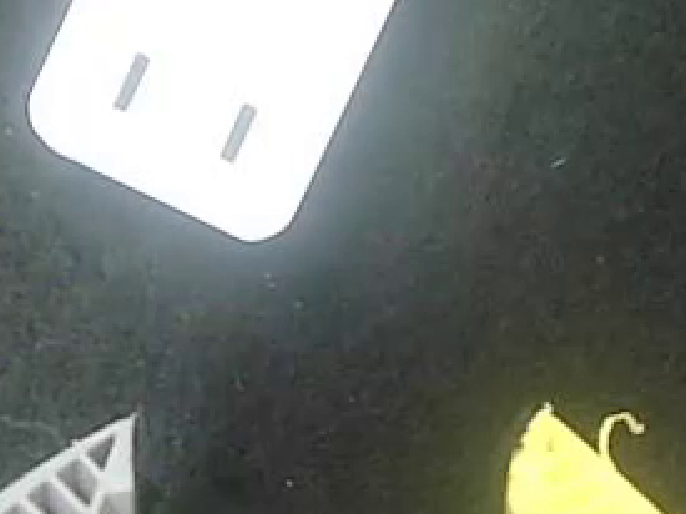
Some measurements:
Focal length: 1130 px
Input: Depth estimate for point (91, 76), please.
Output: roughly 11.1 centimetres
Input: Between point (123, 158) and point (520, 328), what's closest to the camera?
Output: point (123, 158)
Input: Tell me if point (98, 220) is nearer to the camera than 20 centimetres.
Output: yes
